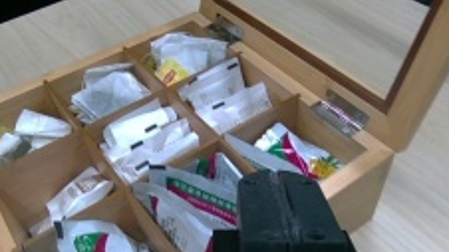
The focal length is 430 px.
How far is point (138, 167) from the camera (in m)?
0.272
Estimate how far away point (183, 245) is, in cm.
26.1
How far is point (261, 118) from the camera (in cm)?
30.0
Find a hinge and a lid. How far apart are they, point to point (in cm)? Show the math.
Hinge: at (334, 110), depth ≈ 30.0 cm
Lid: at (366, 46), depth ≈ 28.4 cm
Gap across the image ≈ 4.3 cm
Depth gap = 30.0 - 28.4 = 1.6 cm
Distance = √(gap across the image² + depth gap²) = √(4.3² + 1.6²) = 4.6 cm
